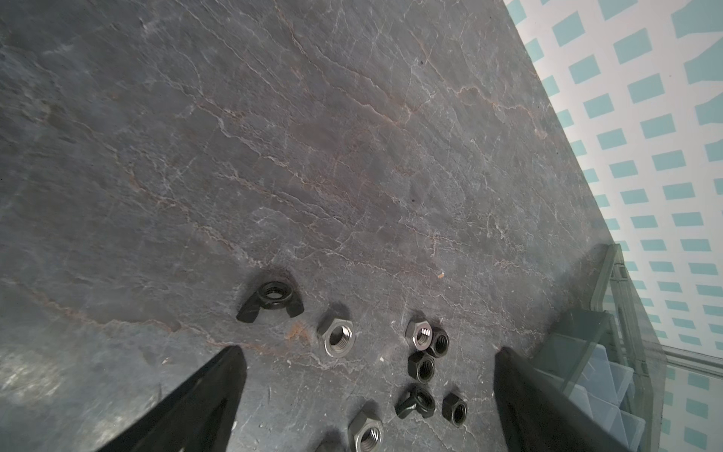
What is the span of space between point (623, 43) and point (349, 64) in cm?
38.3

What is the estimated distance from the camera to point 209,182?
15.1cm

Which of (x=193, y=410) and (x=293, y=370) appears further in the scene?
(x=293, y=370)

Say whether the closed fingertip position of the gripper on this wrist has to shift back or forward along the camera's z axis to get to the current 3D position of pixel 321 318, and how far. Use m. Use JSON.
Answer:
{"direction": "forward", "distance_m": 0.084}

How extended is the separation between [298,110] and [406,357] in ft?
0.668

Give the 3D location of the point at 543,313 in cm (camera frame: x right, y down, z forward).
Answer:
(23.3, 11.5, 33.0)

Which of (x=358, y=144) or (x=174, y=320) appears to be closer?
(x=174, y=320)

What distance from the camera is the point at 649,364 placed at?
53.3 cm

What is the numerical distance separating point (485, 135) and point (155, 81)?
0.991 ft

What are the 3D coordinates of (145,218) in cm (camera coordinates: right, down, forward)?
(-11.8, -0.1, 13.5)

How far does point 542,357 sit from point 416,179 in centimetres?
26.0

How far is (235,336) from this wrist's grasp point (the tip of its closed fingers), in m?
0.098

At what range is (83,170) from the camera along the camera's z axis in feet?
0.408

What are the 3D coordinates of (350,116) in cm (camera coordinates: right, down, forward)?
(-1.2, -7.9, 20.4)

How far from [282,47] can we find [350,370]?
0.740 ft

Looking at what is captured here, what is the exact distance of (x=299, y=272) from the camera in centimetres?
17.4

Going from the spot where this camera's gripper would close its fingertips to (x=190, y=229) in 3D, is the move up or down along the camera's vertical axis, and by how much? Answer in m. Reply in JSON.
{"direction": "up", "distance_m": 0.045}

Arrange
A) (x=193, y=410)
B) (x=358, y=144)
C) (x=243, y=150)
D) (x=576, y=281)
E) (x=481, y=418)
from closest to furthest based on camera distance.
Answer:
1. (x=193, y=410)
2. (x=243, y=150)
3. (x=358, y=144)
4. (x=481, y=418)
5. (x=576, y=281)

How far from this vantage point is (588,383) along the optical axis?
0.985 ft

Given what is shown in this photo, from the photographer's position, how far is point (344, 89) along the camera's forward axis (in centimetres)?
20.3

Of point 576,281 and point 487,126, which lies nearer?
point 487,126

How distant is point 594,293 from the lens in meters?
0.361

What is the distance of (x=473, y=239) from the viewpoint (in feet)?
0.885

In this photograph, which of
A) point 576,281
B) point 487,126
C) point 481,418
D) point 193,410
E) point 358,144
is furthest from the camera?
point 576,281

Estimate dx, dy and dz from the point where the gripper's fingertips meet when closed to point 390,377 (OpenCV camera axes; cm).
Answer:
(2.1, 6.9, 10.9)

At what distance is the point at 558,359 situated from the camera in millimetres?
289

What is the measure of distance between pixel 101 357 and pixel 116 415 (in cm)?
2.8
